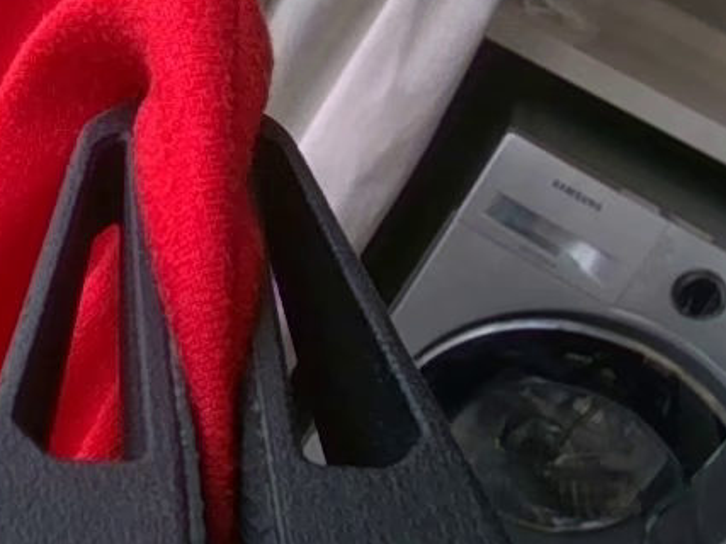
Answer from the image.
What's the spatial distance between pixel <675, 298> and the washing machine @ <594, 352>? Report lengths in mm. 123 millimeters.
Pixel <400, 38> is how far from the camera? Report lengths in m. 0.767 meters.
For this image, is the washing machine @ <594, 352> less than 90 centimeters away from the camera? No.
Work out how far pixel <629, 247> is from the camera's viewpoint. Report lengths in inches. 59.3 inches.
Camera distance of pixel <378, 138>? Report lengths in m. 0.780 meters.
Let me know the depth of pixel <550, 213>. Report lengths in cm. 150.9 centimeters.
